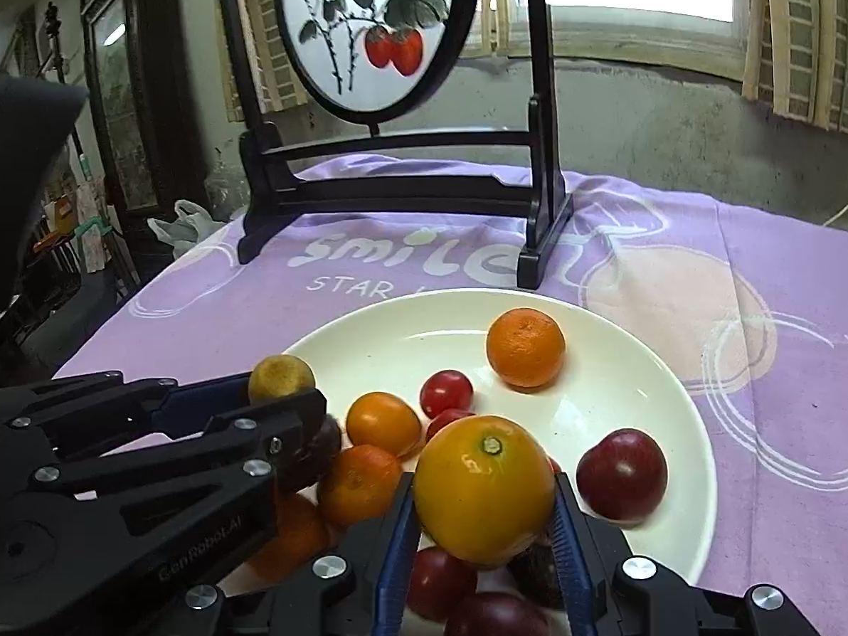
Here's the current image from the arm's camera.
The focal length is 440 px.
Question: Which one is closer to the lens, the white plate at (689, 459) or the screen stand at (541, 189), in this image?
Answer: the white plate

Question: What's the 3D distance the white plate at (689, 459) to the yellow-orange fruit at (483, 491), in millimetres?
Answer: about 136 millimetres

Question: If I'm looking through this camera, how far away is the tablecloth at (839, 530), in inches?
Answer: about 6.4 inches

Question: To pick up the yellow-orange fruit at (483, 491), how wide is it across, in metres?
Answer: about 0.036 metres

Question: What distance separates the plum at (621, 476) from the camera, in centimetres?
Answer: about 17.4 centimetres

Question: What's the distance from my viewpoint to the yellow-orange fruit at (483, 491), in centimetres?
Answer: about 9.5 centimetres

